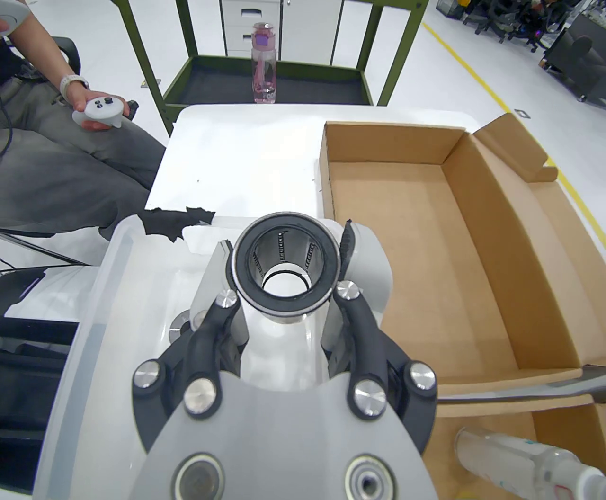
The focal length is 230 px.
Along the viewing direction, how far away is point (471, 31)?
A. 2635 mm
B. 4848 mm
A. 2635 mm
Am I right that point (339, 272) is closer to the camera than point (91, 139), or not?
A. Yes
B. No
A. Yes
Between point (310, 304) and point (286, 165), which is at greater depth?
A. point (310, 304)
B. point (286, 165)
B. point (286, 165)
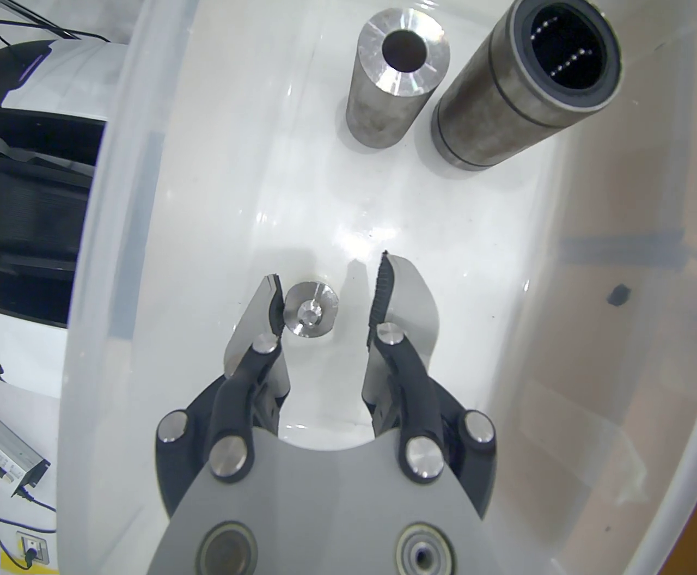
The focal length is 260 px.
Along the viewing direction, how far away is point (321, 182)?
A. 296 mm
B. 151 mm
B. 151 mm
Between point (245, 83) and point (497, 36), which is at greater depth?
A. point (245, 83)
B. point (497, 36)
A. point (245, 83)
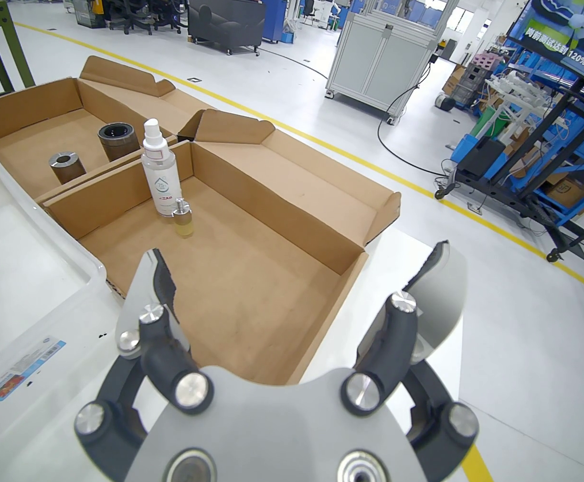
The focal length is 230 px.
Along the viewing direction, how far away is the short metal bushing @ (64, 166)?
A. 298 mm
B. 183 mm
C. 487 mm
A. 298 mm
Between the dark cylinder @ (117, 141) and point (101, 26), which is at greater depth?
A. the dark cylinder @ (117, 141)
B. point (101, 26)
B. point (101, 26)
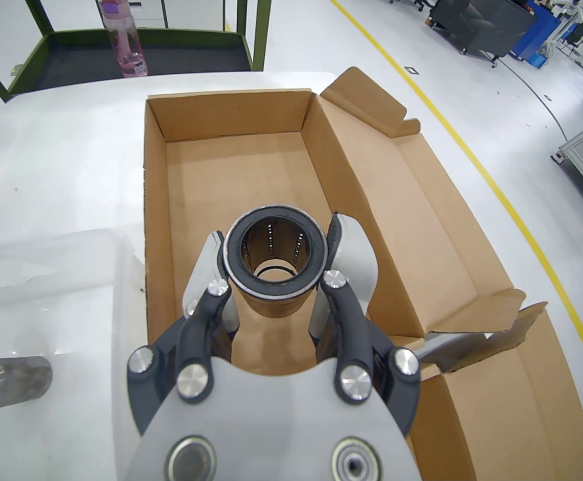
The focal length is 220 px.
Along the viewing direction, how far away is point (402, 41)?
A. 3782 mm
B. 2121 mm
B. 2121 mm
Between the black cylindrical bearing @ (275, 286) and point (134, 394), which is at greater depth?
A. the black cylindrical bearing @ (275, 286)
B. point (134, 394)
A. the black cylindrical bearing @ (275, 286)
